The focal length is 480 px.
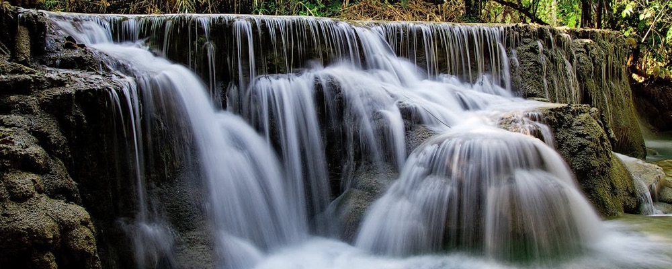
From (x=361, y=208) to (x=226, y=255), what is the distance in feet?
4.25

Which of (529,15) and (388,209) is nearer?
(388,209)

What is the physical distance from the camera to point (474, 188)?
4.03 m

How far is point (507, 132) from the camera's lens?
14.8 ft

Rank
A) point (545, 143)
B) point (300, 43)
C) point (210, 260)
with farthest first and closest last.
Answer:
point (300, 43), point (545, 143), point (210, 260)

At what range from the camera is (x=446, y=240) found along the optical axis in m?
3.97

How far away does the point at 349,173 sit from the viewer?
4.93 meters

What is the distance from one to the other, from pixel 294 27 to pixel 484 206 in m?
3.19

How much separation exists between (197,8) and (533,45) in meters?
5.84

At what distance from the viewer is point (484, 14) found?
12.1m

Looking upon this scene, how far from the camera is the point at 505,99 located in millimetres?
6680

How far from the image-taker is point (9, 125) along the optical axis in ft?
9.18

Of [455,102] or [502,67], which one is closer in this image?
[455,102]

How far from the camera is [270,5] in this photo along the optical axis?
9.34 meters

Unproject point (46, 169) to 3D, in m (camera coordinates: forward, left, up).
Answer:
(2.78, 1.69, -0.20)

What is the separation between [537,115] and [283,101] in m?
2.67

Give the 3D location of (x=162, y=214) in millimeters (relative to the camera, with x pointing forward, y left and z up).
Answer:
(3801, 1380, -635)

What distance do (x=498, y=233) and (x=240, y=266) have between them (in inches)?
82.6

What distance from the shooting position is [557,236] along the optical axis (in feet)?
12.6

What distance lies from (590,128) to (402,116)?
191 cm

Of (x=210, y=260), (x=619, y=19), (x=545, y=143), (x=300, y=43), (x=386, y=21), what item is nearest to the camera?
(x=210, y=260)

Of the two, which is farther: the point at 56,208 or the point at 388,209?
the point at 388,209

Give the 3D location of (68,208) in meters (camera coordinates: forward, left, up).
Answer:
(2.68, 1.51, -0.42)
